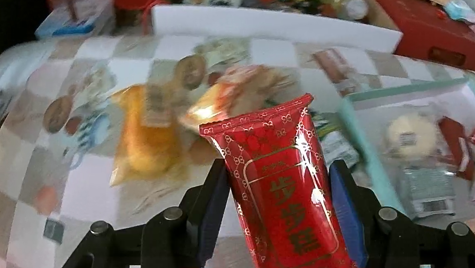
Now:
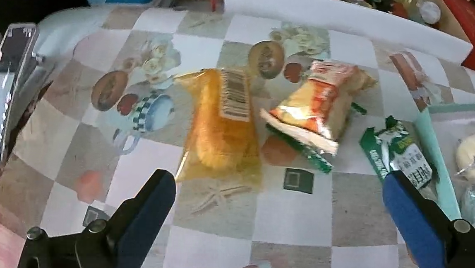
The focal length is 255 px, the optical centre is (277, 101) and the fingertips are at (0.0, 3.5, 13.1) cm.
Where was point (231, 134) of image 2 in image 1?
[154, 139]
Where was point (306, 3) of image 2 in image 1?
[229, 16]
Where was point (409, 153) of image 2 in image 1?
[330, 140]
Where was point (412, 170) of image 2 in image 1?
[334, 156]
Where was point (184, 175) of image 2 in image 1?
[118, 180]
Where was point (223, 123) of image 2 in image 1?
[146, 130]
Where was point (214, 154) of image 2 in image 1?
[140, 158]
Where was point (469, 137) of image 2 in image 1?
[399, 117]
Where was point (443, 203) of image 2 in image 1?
[376, 185]
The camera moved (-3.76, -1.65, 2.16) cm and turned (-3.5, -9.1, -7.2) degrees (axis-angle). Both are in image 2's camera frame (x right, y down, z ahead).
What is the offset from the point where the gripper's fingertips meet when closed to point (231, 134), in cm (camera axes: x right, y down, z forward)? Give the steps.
Match in image 1: (154, 139)
Lens distortion: too large to triangulate
Depth ≈ 17.6 cm
Right of the camera = (x − centre x) × depth ÷ focal length = (231 − 277) × 17.6 ÷ 255 = -3.2 cm
Down from the camera = (y − centre y) × depth ÷ focal length = (134 − 101) × 17.6 ÷ 255 = 2.3 cm
From the fingertips = (right, down, depth) − fingertips = (-3.2, 2.3, 17.6) − (0.0, 3.5, 13.1) = (-3.2, -1.2, 4.5) cm
Would closing now pinch that exact spot? no
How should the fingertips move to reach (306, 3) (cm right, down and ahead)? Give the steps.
Match in image 1: (229, 16)
Lens distortion: too large to triangulate
Depth ≈ 32.2 cm
Right of the camera ≈ 3.9 cm
Down from the camera ≈ -13.1 cm
From the fingertips = (right, down, depth) − fingertips = (3.9, -13.1, 32.2) − (0.0, 3.5, 13.1) = (3.9, -16.6, 19.1) cm
Would closing now pinch that exact spot? no
